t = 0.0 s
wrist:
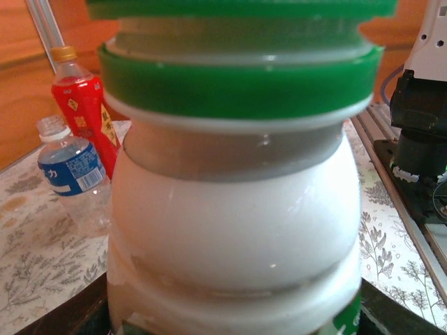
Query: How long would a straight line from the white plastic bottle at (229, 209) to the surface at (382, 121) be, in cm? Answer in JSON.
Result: {"result_cm": 61.6}
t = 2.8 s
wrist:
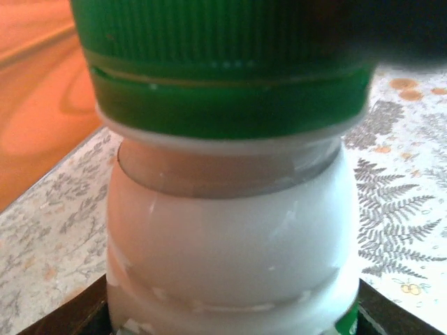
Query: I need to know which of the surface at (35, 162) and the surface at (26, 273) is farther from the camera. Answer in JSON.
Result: {"result": "surface at (35, 162)"}
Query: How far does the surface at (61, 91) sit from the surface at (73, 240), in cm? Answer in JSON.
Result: {"result_cm": 35.1}
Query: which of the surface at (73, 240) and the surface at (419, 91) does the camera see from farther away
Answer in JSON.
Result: {"result": "surface at (419, 91)"}
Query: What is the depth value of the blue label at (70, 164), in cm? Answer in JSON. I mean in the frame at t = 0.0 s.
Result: {"result_cm": 30.5}
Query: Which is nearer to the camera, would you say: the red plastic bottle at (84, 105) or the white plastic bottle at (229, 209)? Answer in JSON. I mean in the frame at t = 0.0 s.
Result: {"result": "white plastic bottle"}
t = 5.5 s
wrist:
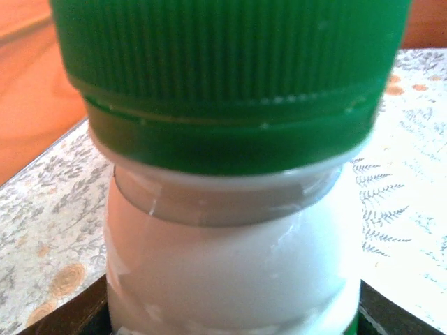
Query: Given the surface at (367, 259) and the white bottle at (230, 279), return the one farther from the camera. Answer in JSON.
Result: {"result": "surface at (367, 259)"}
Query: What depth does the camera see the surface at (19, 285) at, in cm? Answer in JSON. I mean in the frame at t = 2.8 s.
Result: {"result_cm": 32.3}
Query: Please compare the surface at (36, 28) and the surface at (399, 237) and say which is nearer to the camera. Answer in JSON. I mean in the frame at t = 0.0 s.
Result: {"result": "surface at (399, 237)"}
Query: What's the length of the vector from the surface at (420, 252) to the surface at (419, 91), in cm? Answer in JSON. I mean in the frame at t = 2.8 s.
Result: {"result_cm": 29.2}
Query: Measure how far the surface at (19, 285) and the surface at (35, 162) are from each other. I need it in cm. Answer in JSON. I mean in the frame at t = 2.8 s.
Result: {"result_cm": 28.2}
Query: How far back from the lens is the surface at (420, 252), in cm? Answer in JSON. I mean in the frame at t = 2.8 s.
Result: {"result_cm": 24.2}
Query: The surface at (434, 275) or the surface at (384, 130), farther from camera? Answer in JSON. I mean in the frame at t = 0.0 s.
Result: {"result": "surface at (384, 130)"}
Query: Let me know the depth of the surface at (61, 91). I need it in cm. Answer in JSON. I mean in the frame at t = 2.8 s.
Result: {"result_cm": 55.8}
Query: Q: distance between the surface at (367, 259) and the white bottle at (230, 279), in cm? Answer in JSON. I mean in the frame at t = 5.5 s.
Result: {"result_cm": 25.9}
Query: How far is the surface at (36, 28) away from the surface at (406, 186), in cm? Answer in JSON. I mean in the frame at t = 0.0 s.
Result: {"result_cm": 86.8}
